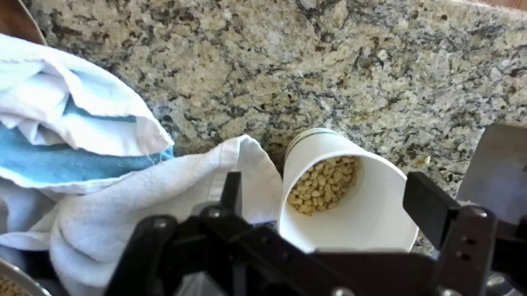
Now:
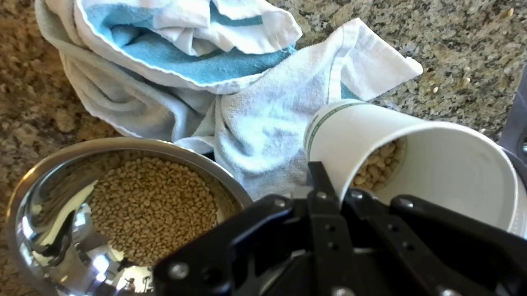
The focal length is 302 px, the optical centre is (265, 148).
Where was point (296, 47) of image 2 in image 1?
[177, 151]
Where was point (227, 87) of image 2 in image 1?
[67, 189]
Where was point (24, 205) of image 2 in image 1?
out of view
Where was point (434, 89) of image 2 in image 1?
hidden
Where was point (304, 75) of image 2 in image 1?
[167, 191]
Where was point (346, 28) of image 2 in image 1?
[225, 147]
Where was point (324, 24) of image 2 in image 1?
[212, 132]
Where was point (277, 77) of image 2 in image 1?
[131, 187]
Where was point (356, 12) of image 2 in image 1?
[250, 127]
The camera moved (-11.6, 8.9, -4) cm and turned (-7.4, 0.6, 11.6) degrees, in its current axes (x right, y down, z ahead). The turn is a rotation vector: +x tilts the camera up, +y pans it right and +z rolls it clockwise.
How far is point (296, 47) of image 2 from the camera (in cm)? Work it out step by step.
Match in image 1: (177, 151)
Lens distortion: small
With the camera's turn undone = (177, 151) rotated by (7.4, -0.6, -11.6) degrees = (172, 130)
Shift in x = 172 - 296 = -124 px
Pixels from centre = 172 - 265 = -93 px
Depth = (focal length × move right - pixels from centre × move ahead) / shift = (302 × (-11.6) - (-93) × (-4)) / (-124) = (-3503.2 - 372) / (-124) = -3875.2 / (-124) = 31.3 cm
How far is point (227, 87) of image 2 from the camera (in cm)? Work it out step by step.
Match in image 1: (67, 189)
Lens distortion: small
With the camera's turn undone = (67, 189) rotated by (7.4, -0.6, -11.6) degrees = (74, 189)
Shift in x = 74 - 227 = -153 px
Pixels from centre = 74 - 265 = -191 px
Depth = (focal length × move right - pixels from centre × move ahead) / shift = (302 × (-11.6) - (-191) × (-4)) / (-153) = (-3503.2 - 764) / (-153) = -4267.2 / (-153) = 27.9 cm
